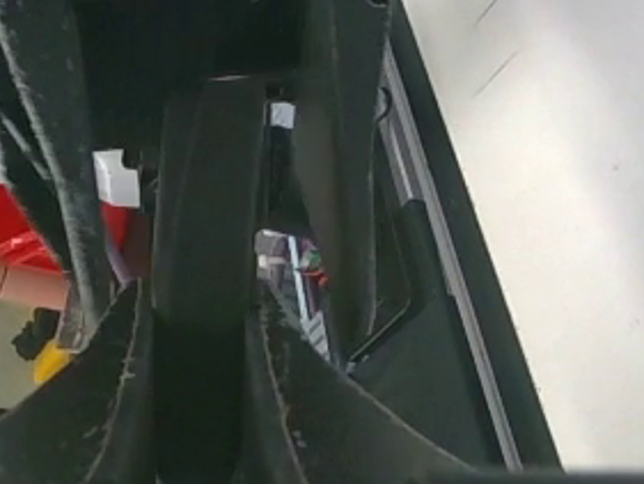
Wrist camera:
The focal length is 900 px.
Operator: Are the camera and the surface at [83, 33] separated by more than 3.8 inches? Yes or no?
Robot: Yes
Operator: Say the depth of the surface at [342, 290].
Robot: Around 8.3 inches.
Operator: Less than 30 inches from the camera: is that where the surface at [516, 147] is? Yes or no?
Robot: Yes
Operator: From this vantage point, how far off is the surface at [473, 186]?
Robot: 18.7 inches.
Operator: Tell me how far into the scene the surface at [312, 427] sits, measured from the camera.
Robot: About 3.4 inches.
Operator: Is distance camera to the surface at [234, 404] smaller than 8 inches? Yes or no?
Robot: Yes
